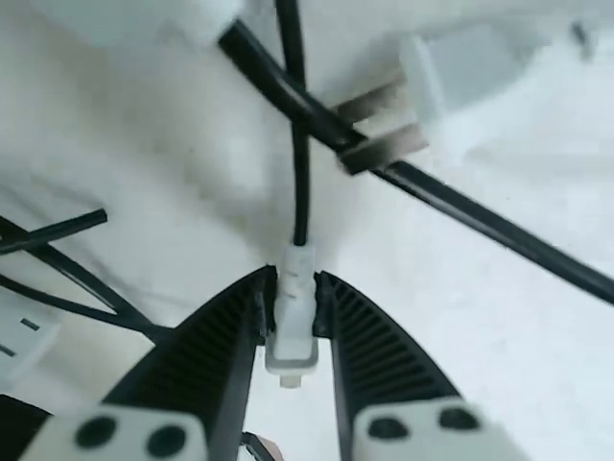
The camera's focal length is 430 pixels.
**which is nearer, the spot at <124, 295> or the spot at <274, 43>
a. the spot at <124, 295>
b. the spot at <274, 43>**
b

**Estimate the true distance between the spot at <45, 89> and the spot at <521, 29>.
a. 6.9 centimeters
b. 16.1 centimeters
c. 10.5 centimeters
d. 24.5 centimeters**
c

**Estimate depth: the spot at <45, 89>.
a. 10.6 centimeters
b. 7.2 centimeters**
a

